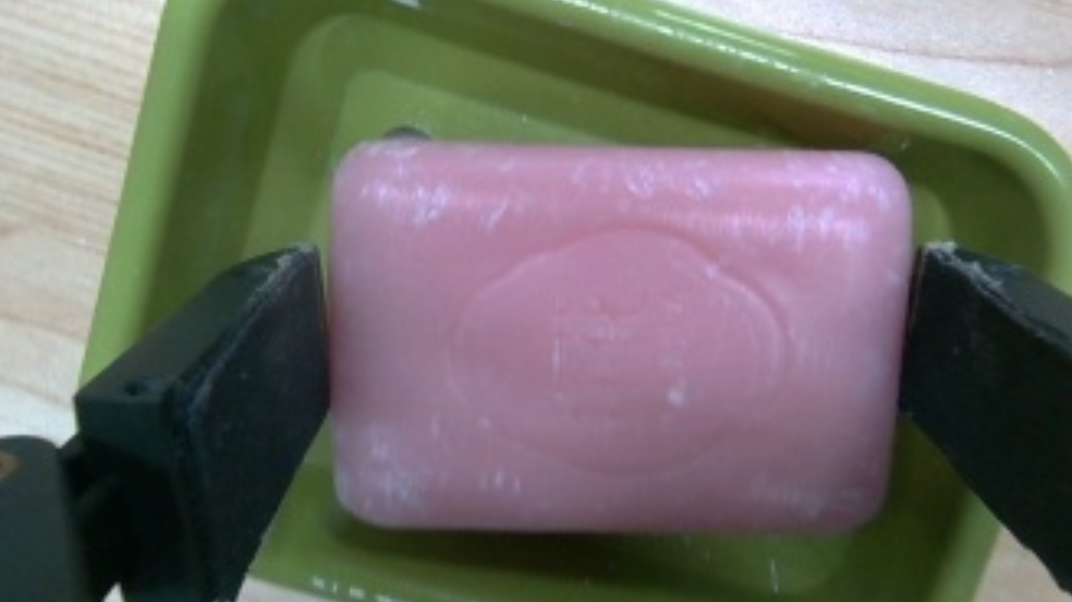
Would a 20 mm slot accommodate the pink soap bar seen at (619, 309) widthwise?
No
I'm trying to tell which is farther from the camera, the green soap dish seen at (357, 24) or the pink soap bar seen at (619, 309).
The green soap dish
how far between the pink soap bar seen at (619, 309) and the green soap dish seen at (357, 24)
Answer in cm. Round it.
About 7 cm
